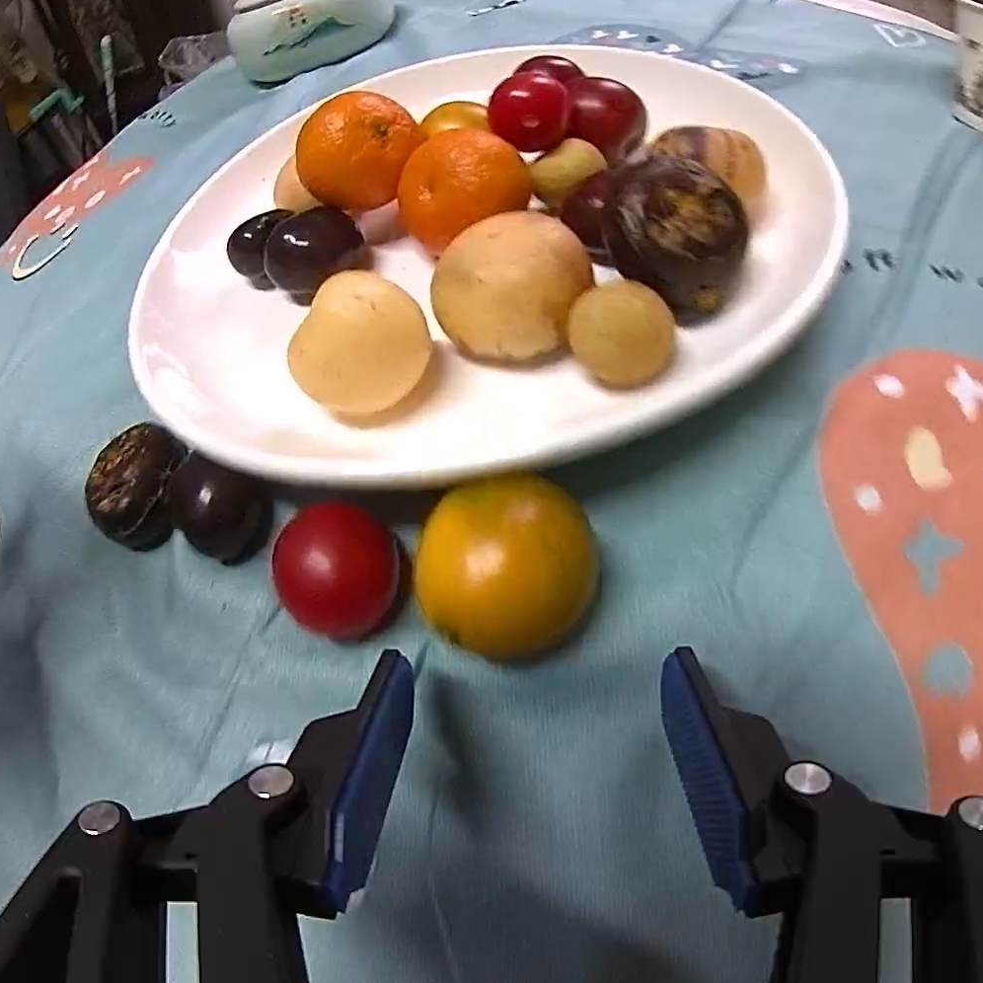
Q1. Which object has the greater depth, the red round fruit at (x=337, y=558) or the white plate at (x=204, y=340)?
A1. white plate

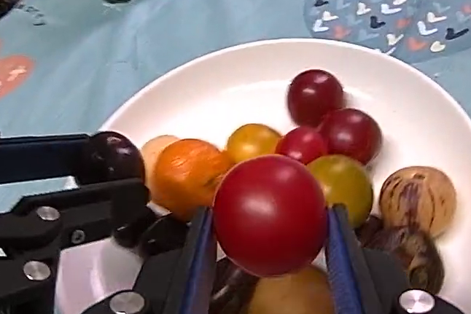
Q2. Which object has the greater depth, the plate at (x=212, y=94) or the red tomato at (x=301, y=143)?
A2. plate

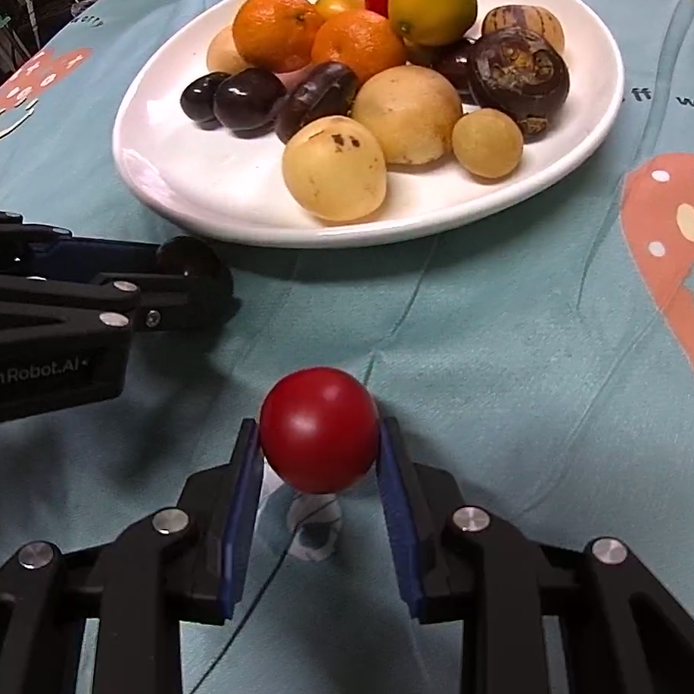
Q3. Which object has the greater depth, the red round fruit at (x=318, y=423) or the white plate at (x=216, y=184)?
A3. white plate

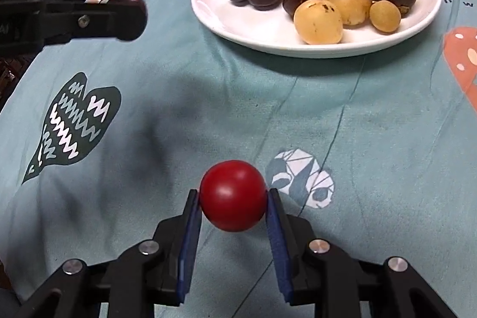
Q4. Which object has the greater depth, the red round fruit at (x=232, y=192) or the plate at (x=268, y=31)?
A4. plate

